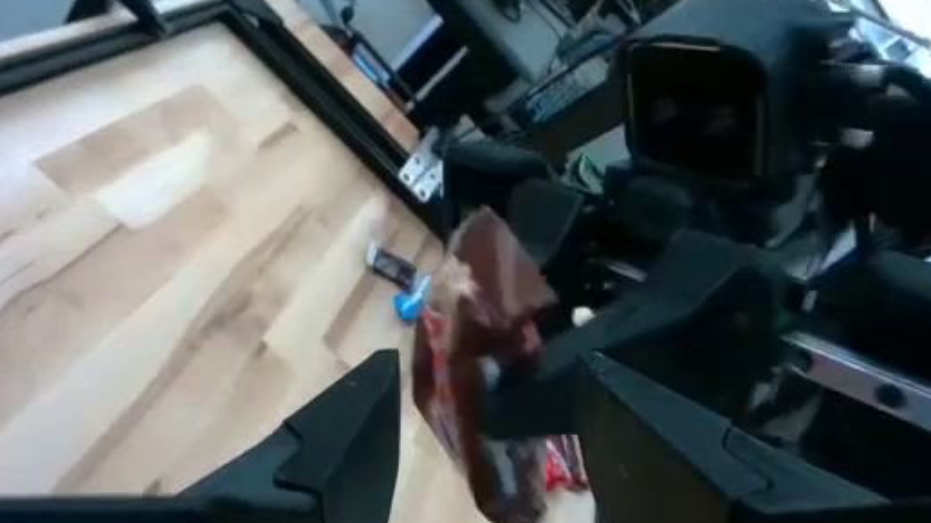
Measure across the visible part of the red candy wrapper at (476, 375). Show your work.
Actual span ≈ 2.6 cm
Edges: (414, 373), (530, 378)
Span in pixels = √((530 - 414)² + (378 - 373)²) = 116 px
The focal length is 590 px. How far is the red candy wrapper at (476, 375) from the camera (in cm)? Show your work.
Distance from the camera = focal length · actual span / span in pixels = 590 · 2.6 / 116 = 13.2 cm
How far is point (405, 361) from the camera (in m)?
0.61
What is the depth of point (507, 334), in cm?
12.6
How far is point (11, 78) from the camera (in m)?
0.45
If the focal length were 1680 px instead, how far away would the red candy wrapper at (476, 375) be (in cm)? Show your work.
Distance from the camera = focal length · actual span / span in pixels = 1680 · 2.6 / 116 = 37.7 cm
